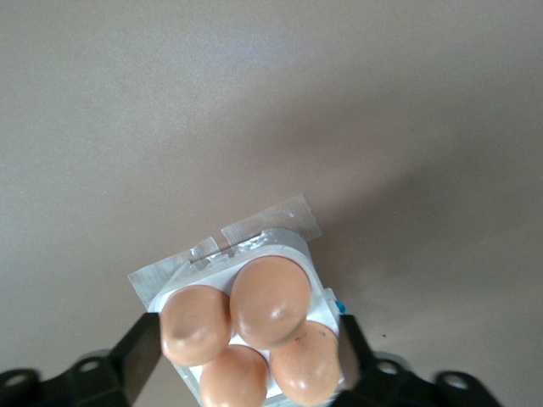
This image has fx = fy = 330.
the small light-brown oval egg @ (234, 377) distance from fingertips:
3.0 cm.
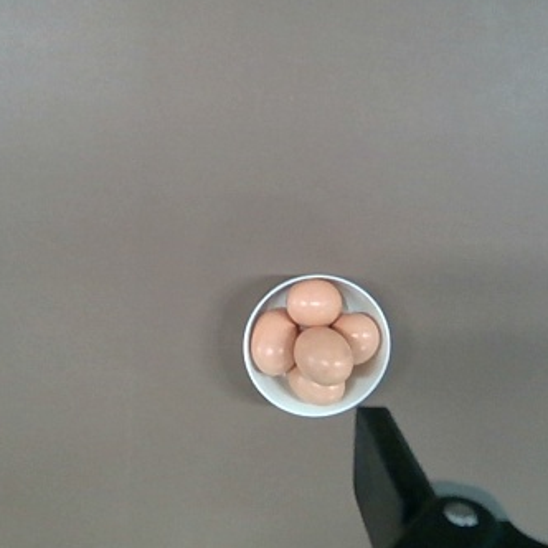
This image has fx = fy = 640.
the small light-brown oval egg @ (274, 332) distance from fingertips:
36.5 cm.
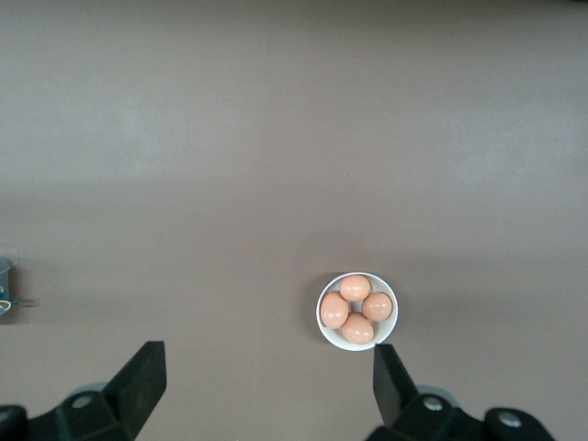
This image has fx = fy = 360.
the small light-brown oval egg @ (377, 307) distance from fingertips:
38.2 cm.
